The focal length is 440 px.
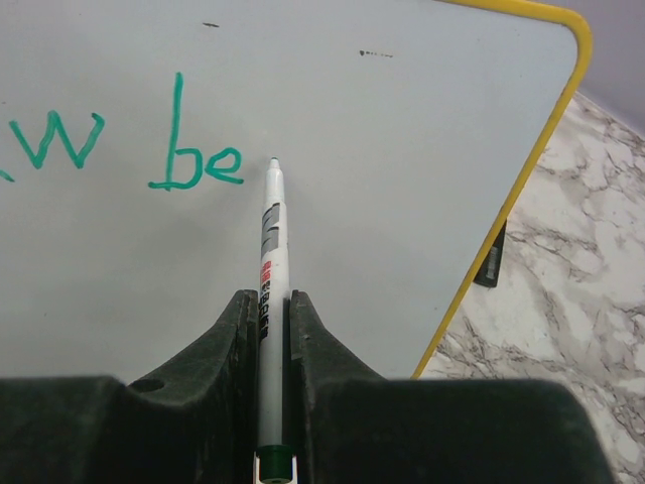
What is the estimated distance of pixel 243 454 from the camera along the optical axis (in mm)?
92

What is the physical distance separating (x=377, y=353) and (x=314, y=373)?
24.8 cm

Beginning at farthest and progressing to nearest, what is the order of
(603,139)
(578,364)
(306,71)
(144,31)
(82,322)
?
(603,139)
(578,364)
(82,322)
(306,71)
(144,31)

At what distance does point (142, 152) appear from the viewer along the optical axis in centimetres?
19.0

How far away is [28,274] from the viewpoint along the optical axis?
21.3 cm

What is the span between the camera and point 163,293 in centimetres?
24.0

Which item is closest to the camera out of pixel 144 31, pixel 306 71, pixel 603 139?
pixel 144 31

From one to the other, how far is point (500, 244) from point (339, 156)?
29.3 cm

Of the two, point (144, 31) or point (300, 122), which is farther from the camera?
point (300, 122)

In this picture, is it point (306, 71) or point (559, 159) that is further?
point (559, 159)

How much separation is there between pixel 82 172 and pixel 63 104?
0.031 metres

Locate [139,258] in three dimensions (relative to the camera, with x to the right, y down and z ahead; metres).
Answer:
(-0.096, 0.009, 0.222)

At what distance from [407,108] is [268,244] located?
0.099 meters

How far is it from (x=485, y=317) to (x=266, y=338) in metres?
0.357

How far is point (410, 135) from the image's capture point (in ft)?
0.704

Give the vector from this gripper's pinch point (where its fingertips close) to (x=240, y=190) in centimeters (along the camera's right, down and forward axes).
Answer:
(-2.5, -4.5, 6.4)

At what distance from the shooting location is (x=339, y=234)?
9.49 inches

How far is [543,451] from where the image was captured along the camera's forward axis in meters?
0.031

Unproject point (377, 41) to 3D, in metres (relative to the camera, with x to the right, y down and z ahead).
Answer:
(0.023, -0.084, 0.185)

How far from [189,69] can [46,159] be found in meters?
0.075

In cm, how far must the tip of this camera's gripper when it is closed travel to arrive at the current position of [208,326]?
12.9

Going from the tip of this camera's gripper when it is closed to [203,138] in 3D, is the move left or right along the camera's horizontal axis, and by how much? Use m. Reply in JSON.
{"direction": "left", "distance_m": 0.038}

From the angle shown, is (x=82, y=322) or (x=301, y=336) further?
(x=82, y=322)

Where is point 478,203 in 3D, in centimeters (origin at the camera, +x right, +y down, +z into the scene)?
(8.6, -2.1, 24.9)

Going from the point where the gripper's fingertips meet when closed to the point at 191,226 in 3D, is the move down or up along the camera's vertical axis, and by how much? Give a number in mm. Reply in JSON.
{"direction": "up", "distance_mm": 28}

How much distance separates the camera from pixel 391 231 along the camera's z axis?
0.814ft

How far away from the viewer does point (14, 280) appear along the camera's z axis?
213 mm
